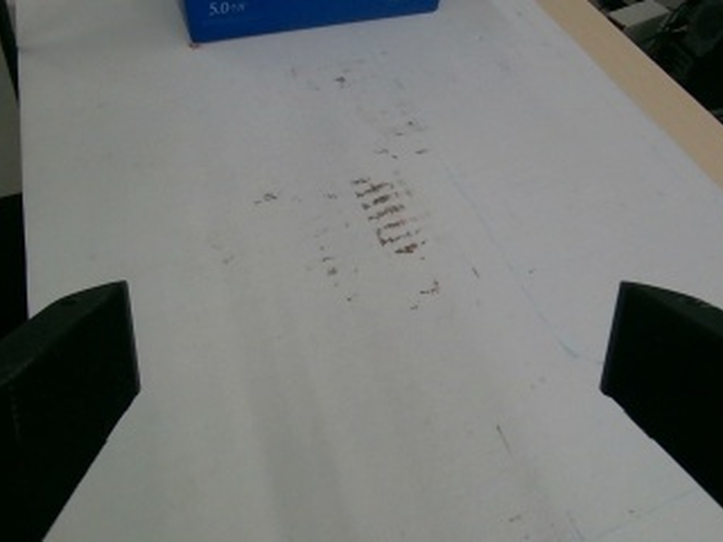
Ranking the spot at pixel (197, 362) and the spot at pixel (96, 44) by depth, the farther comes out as the spot at pixel (96, 44).
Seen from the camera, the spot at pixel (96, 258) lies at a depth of 30.4 centimeters.
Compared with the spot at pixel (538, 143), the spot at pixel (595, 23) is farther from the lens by 10.9 centimeters.
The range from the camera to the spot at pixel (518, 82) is 44.9 centimeters.
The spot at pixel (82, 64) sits 39.8 centimeters from the camera.
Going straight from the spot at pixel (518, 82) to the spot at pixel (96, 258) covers 37.9 centimeters.
